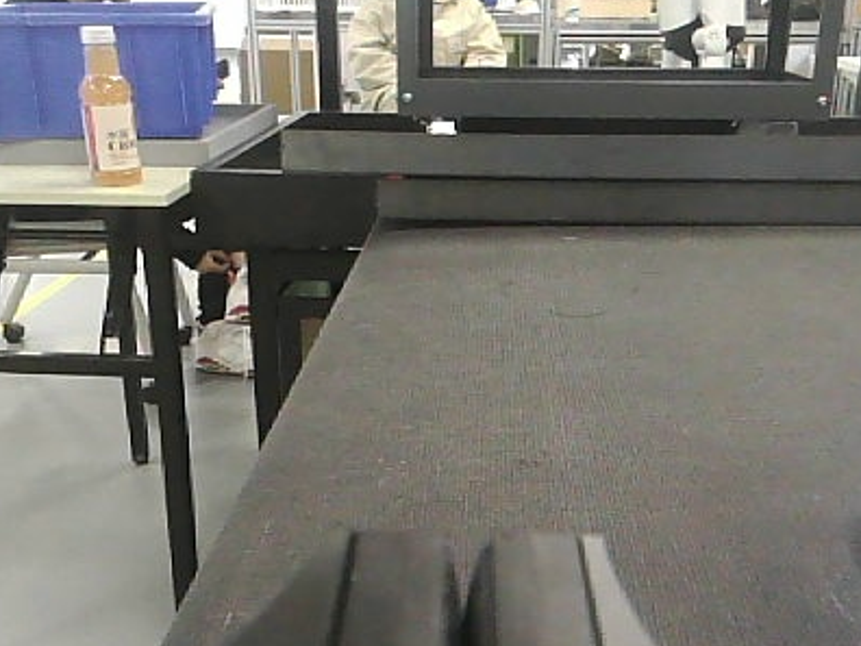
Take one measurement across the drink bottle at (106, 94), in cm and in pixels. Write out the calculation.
True size ~ 18.0 cm
Opposite edges: (99, 29), (117, 185)
Size in pixels = sqrt((117 - 99)**2 + (185 - 29)**2) = 157 px
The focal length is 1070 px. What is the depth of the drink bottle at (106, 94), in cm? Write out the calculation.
Distance from the camera = focal length * true size / size in pixels = 1070 * 18.0 / 157 = 122.7 cm
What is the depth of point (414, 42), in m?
1.612
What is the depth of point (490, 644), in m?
0.093
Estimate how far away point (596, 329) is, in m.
0.723
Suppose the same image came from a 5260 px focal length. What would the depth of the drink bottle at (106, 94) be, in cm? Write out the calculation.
Distance from the camera = focal length * true size / size in pixels = 5260 * 18.0 / 157 = 603.1 cm
